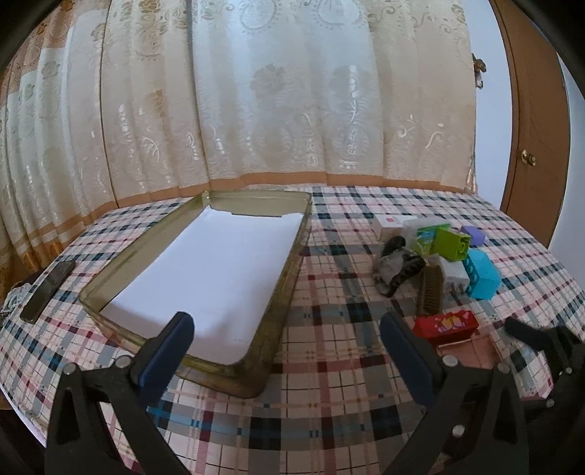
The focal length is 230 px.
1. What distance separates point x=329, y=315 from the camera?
0.201 m
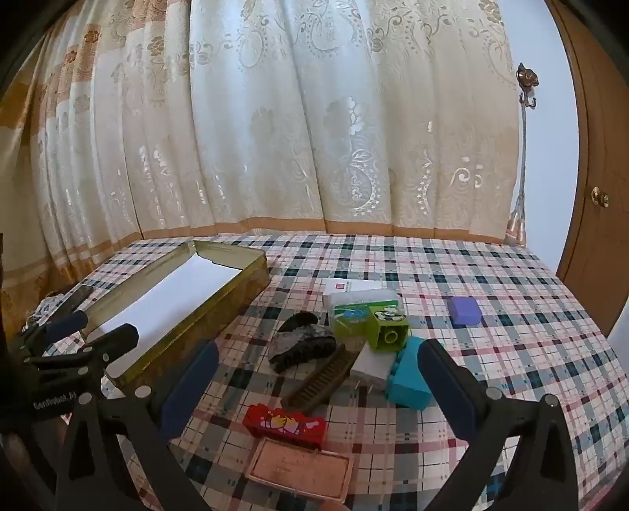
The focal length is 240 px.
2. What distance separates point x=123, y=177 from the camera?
0.523 m
